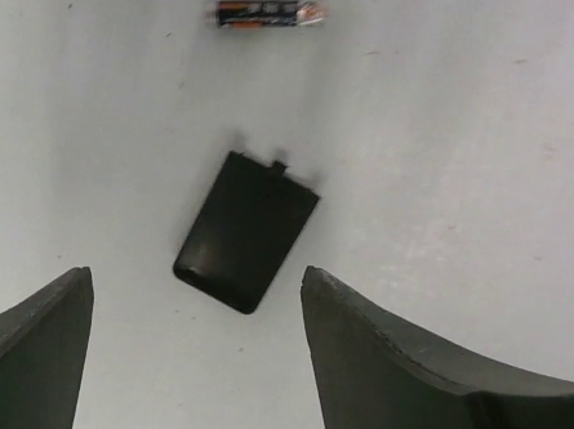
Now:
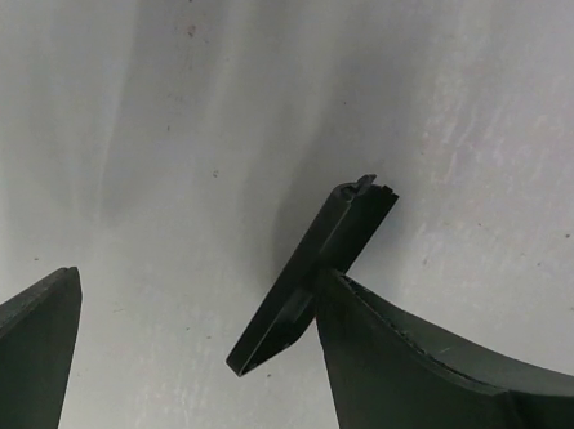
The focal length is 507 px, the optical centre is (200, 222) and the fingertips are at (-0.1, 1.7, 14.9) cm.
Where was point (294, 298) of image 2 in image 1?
[256, 276]
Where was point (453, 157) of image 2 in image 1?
[367, 172]
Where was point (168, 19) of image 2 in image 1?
[165, 76]
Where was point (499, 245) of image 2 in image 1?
[405, 236]
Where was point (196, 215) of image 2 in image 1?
[185, 219]
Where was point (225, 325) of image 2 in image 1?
[206, 306]
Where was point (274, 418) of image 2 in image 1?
[246, 388]
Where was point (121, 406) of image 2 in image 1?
[122, 383]
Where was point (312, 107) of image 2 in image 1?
[266, 136]
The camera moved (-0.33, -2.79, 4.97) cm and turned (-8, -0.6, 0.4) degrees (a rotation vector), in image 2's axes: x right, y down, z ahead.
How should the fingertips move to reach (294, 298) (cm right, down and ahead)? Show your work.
Same point in image 1: (256, 276)
Lens distortion: small
With the camera's turn undone = (256, 276) rotated by (8, 0.6, -0.4) degrees = (261, 205)
Shift in y = 205 - 298 = -93 px
Pixels from centre = 205 - 222 = -17 px
Depth = (focal length * move down - pixels from centre * move ahead) / shift = (507 * (-2.79) - (-17) * 4.97) / (-93) = (-1414.53 - (-84.49)) / (-93) = -1330.04 / (-93) = 14.3 cm
Right of the camera = (x - centre x) * depth / focal length = (294 - 200) * 14.3 / 507 = 2.7 cm
Down from the camera = (y - centre y) * depth / focal length = (298 - 222) * 14.3 / 507 = 2.1 cm
From the fingertips = (right, down, depth) - fingertips = (2.7, 2.1, 14.3) - (-0.1, 1.7, 14.9) = (2.8, 0.4, -0.6) cm
Between the fingers? maybe
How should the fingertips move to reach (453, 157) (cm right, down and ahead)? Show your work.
Same point in image 1: (367, 172)
Lens distortion: small
With the camera's turn undone = (367, 172) rotated by (8, 0.6, -0.4) degrees = (376, 97)
Shift in x = 376 - 453 = -77 px
Pixels from centre = 376 - 200 = 176 px
Depth = (focal length * move right - pixels from centre * move ahead) / shift = (507 * (-0.33) - 176 * 4.97) / (-77) = (-167.31 - 874.72) / (-77) = -1042.03 / (-77) = 13.5 cm
Right of the camera = (x - centre x) * depth / focal length = (453 - 200) * 13.5 / 507 = 6.7 cm
Down from the camera = (y - centre y) * depth / focal length = (157 - 222) * 13.5 / 507 = -1.7 cm
From the fingertips = (right, down, depth) - fingertips = (6.7, -1.7, 13.5) - (-0.1, 1.7, 14.9) = (6.8, -3.4, -1.4) cm
Between the fingers? no
